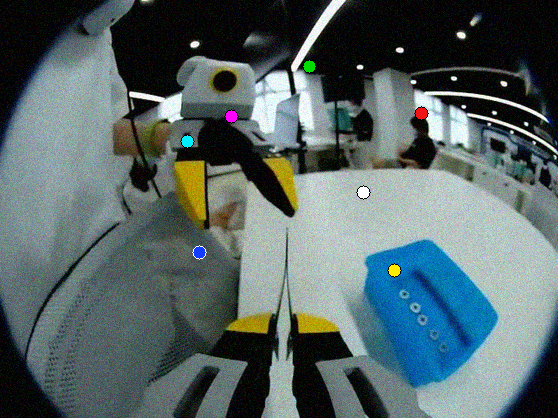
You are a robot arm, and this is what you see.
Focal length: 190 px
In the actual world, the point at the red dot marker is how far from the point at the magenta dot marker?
5516 mm

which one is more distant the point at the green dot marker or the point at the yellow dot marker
the point at the green dot marker

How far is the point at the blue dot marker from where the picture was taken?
243 mm

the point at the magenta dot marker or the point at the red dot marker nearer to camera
the point at the magenta dot marker

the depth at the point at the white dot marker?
525 mm

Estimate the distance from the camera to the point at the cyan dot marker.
124 mm

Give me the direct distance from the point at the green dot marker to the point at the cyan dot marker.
4605 mm

